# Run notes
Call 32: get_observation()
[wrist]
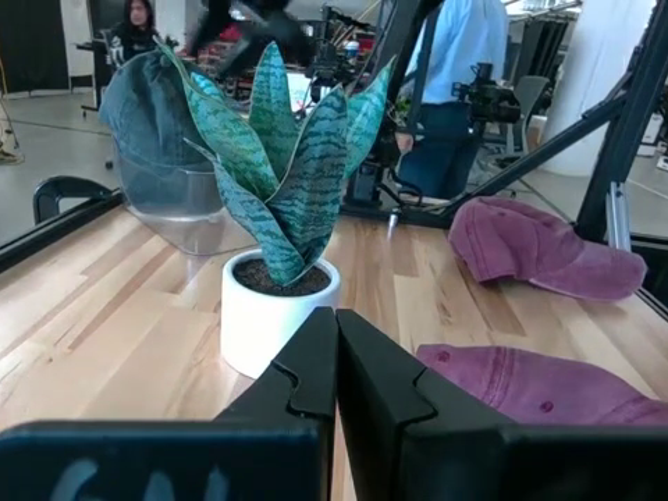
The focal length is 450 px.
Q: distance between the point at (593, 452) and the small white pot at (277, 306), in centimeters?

I get 30.2 cm.

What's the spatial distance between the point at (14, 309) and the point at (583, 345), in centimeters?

roughly 55.7 cm

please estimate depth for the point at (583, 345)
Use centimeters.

48.7 cm from the camera.

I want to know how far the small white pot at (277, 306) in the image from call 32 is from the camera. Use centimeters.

It's about 33.2 cm away.

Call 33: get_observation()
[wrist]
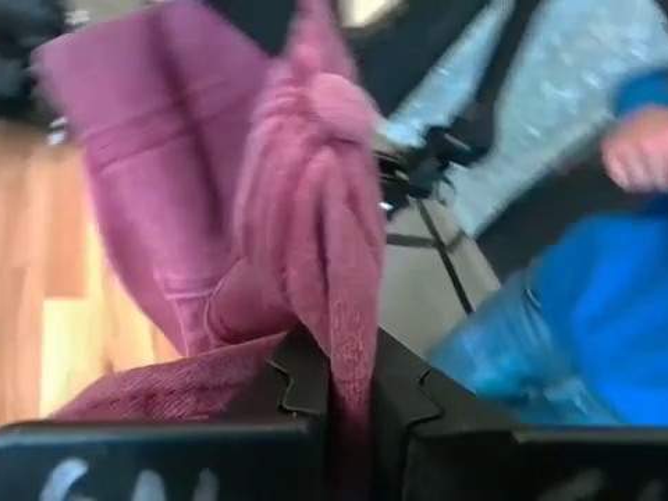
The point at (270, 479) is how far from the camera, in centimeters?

About 3.5 cm from the camera.

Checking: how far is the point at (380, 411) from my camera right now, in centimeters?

6.9 cm, roughly.

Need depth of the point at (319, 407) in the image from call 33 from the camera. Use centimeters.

Roughly 6.1 cm from the viewpoint.

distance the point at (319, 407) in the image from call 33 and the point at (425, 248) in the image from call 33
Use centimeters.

It comes to 228.3 cm.

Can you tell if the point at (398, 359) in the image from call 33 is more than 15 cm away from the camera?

No

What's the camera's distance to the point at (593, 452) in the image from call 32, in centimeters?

It's roughly 3.7 cm from the lens.

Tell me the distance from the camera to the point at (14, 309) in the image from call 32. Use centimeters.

About 37.8 cm from the camera.

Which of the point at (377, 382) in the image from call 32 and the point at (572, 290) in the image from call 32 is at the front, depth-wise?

It's the point at (377, 382) in the image from call 32.

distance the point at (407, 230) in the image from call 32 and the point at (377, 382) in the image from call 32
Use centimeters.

I'd say 68.4 cm.

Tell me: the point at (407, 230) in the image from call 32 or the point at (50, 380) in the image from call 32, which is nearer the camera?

Pretty sure it's the point at (50, 380) in the image from call 32.

